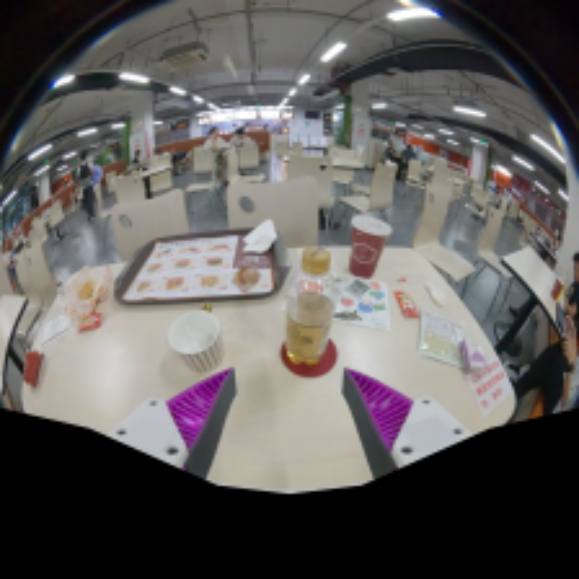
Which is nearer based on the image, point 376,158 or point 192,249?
point 192,249

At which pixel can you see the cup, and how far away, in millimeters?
[368,244], 439 millimeters

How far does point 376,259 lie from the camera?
46.4 centimetres

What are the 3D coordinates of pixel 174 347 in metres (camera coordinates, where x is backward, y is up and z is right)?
(-0.272, -0.081, -0.159)

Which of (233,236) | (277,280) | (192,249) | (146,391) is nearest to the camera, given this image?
(146,391)

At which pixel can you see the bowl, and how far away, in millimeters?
(197, 337), 327 millimeters

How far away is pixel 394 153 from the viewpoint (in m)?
4.993

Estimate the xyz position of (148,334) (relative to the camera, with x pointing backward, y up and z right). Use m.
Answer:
(-0.350, -0.086, -0.263)

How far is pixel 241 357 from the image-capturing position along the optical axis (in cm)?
33.2

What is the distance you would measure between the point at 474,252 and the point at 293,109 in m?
6.208

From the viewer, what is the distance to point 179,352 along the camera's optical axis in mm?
269

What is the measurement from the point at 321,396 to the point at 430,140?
8.216 meters

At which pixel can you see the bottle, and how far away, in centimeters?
[308, 311], 24.1 centimeters

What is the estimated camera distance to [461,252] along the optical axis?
2421 mm

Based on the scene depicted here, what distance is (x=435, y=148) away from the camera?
5.117 metres

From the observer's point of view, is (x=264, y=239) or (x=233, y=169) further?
(x=233, y=169)

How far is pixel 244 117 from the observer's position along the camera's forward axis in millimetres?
5200

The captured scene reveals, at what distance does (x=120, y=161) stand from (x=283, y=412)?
7393 millimetres

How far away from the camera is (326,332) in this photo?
0.275 m

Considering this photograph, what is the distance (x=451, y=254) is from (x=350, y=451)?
1708mm

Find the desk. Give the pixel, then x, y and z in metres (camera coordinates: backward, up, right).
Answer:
(130, 363), at (-0.298, -0.129, -0.275)
